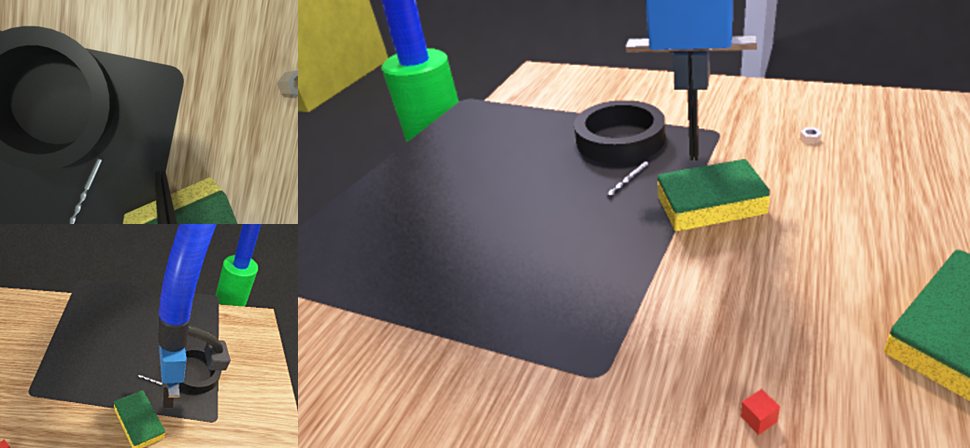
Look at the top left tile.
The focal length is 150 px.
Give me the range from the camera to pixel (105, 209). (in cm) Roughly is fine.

14

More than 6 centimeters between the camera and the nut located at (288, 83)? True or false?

True

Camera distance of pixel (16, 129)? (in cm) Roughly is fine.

13

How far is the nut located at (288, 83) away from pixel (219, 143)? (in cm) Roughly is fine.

8

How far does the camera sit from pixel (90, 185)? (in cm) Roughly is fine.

13

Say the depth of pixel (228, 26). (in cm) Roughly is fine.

13

